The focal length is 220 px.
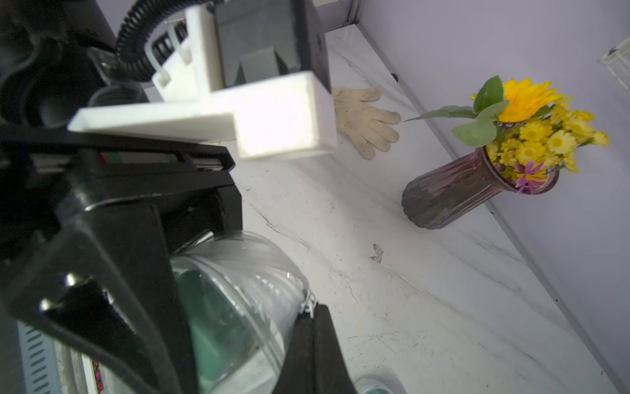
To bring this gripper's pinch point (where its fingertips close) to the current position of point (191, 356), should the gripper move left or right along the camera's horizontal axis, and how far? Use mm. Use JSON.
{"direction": "left", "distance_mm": 46}

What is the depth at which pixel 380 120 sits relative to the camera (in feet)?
1.72

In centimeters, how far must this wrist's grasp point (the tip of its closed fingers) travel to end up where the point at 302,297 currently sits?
1.0

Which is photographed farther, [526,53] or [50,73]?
[526,53]

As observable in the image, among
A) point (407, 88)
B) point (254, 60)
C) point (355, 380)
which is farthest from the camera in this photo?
point (407, 88)

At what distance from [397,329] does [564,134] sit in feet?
1.12

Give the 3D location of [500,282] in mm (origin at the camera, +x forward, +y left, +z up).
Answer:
(436, -376, -166)

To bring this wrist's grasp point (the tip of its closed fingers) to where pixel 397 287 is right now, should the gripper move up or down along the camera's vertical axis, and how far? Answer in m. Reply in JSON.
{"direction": "down", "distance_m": 0.114}

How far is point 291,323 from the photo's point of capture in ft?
0.28

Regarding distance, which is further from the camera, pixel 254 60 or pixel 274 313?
pixel 274 313

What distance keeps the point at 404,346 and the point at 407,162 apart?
339 mm

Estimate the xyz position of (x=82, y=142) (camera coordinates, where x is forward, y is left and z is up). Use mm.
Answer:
(74, 77, 16)

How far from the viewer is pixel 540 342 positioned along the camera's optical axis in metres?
0.41

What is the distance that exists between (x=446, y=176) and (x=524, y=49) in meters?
0.24

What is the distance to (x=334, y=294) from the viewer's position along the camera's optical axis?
1.302 feet

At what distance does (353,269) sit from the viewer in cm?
41.4

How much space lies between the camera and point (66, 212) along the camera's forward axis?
0.07 m

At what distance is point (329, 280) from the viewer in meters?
0.40

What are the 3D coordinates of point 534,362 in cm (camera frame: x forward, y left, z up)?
(39.7, -40.3, -28.6)

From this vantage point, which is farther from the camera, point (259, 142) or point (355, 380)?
point (355, 380)

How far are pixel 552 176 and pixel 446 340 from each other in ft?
0.98

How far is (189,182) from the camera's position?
0.336 ft

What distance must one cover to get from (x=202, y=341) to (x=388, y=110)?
0.56 meters

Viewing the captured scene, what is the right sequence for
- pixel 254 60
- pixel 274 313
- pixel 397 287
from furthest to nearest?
pixel 397 287 → pixel 274 313 → pixel 254 60

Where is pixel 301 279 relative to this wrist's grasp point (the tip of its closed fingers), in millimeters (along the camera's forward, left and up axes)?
(5, 5, 14)

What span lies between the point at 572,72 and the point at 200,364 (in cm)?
54.5

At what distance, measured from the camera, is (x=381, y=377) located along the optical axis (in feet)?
1.20
